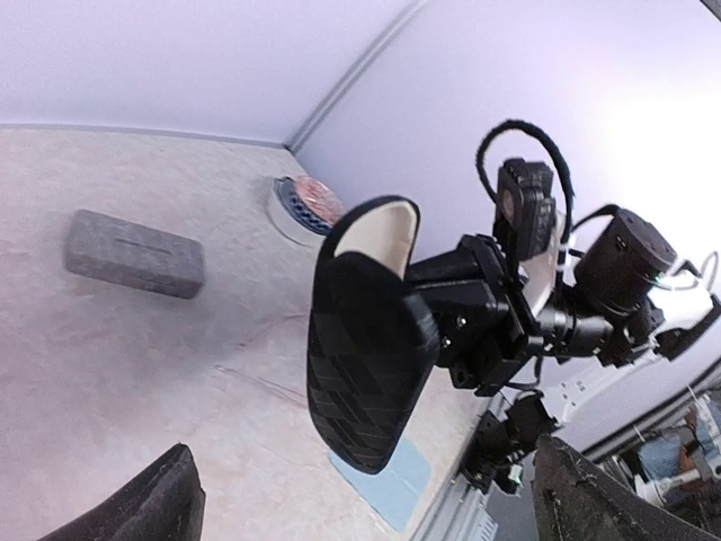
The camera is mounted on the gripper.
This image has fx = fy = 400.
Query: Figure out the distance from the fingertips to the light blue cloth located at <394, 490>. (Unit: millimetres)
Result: 416 millimetres
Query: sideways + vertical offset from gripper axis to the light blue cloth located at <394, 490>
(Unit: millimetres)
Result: right 41 millimetres and down 353 millimetres
